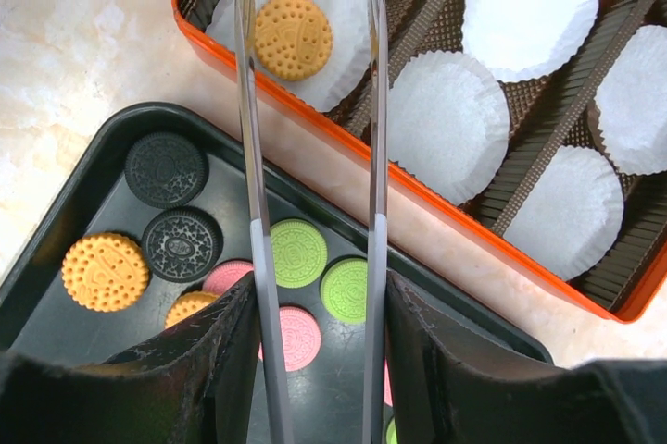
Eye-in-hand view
### Suppose the picture is drawn on a screen starting at its bottom row. Which shows up first, the white paper liner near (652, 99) or the pink cookie near (300, 328)?
the pink cookie

### If the arm on the image's left takes whichever of the two is further left, which does it take, the orange cookie near (104, 265) or the white paper liner?
the orange cookie

### In this frame rotated by 180 degrees, is the pink cookie near (300, 328) to the right or left of the orange cookie near (104, 265)?
left

### If the image were mirrored left-to-right, which side would the pink cookie near (300, 328) be on relative to the white paper liner, left or right?
right

